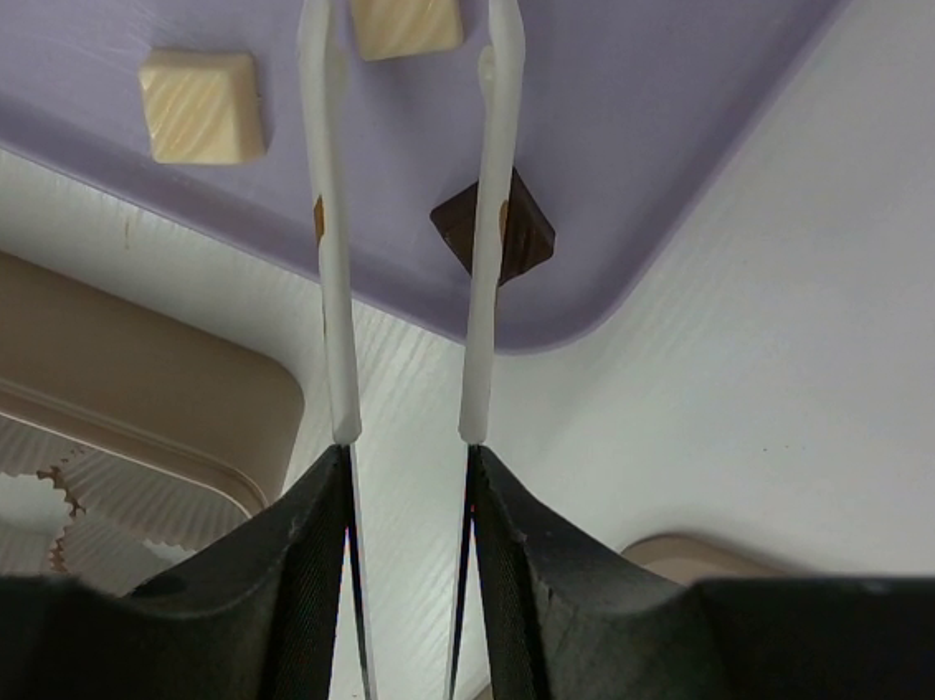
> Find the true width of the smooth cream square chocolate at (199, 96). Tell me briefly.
About 2.8 cm across.
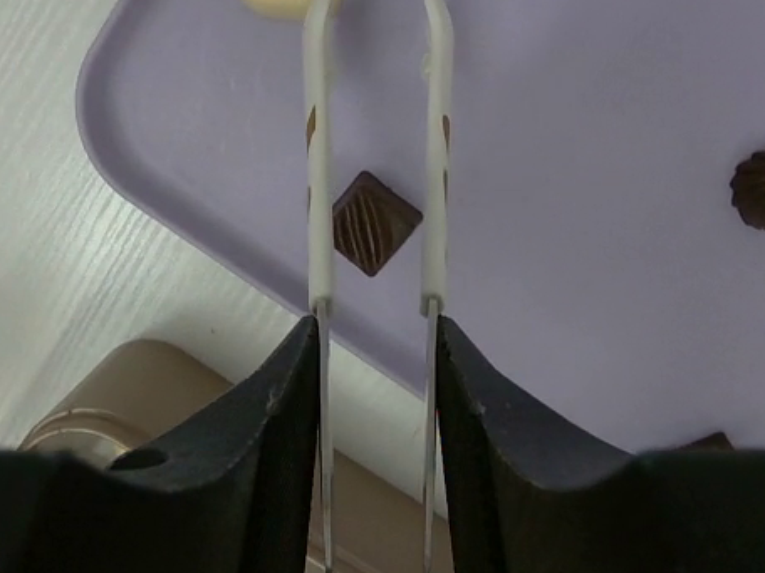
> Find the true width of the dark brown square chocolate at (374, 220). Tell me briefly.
About 2.5 cm across.
